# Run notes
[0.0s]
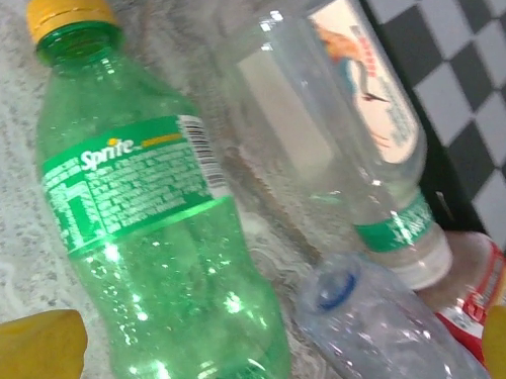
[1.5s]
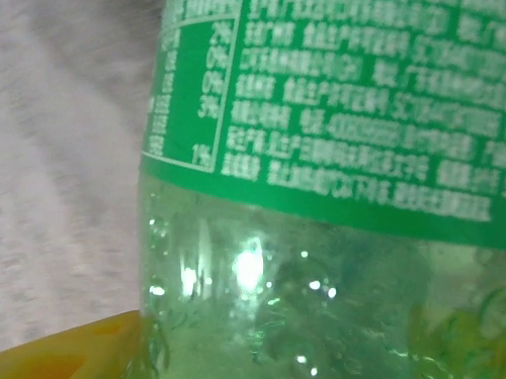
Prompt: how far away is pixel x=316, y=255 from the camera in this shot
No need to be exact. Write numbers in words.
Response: Fifty-four millimetres.

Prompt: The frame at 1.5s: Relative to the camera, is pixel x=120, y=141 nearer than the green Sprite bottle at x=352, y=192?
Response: No.

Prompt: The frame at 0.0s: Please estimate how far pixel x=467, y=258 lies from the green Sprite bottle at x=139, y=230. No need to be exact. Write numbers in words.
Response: One hundred seventy-eight millimetres.

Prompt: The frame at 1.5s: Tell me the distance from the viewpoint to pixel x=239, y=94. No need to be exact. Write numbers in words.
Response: Fifty-seven millimetres.

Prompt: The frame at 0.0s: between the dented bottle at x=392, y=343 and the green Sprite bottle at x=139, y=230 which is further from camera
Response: The dented bottle.

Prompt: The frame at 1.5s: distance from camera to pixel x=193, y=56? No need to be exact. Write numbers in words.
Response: Sixty-three millimetres.

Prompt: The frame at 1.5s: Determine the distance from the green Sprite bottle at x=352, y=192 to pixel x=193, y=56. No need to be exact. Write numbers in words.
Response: Thirty-three millimetres.

